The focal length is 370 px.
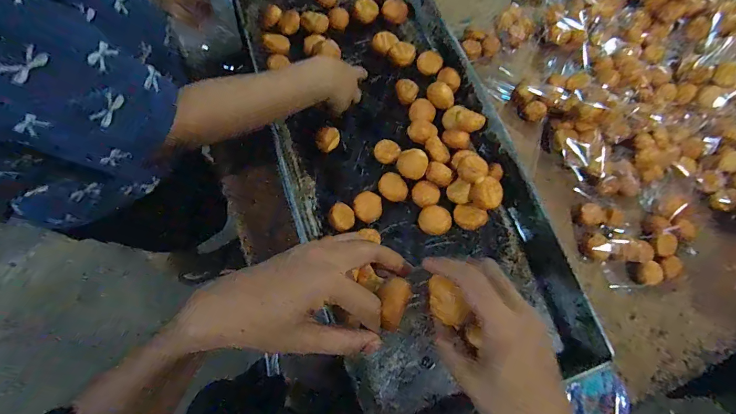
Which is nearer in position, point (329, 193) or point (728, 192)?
point (329, 193)

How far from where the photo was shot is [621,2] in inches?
38.03

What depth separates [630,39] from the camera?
895 millimetres

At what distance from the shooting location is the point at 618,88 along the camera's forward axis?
2.785 feet

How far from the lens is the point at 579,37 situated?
899 millimetres

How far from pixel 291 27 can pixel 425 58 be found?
10.51 inches

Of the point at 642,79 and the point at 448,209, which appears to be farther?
the point at 642,79

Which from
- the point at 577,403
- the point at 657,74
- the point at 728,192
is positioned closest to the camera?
the point at 577,403

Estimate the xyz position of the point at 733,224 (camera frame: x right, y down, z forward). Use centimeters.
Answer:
(78.2, 3.7, 79.1)

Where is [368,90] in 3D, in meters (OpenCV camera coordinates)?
(0.001, -0.218, 0.689)

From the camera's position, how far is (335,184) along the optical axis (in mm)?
643

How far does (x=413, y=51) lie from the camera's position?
2.333ft

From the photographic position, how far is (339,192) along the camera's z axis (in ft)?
2.09

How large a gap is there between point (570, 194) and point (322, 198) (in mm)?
518

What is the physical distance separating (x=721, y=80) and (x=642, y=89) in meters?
0.14

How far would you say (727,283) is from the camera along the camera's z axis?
757mm

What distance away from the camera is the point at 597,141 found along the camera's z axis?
77.5cm

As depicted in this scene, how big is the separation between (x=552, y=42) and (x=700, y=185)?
46.8 centimetres

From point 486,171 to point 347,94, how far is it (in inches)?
10.28

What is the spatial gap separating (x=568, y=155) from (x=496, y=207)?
0.28 meters

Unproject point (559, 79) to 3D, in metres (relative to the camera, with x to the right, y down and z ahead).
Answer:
(0.462, -0.308, 0.890)

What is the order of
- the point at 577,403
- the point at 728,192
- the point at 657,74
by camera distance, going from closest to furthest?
the point at 577,403
the point at 728,192
the point at 657,74

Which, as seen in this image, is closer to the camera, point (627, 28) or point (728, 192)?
point (728, 192)
